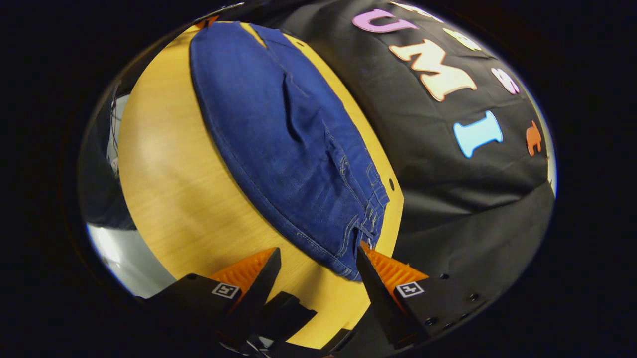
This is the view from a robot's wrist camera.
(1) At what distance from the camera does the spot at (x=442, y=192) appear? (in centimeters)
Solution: 62.9 cm
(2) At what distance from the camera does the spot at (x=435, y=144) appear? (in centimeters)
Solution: 54.4 cm
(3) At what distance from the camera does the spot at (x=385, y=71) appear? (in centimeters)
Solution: 48.0 cm
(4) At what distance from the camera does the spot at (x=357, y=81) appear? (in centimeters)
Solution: 56.7 cm
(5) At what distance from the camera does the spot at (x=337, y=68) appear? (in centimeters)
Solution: 57.2 cm
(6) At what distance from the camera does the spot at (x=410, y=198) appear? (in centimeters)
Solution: 73.4 cm
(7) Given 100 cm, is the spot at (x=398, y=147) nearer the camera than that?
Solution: yes
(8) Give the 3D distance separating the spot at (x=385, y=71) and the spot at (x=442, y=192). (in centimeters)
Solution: 70.6 cm
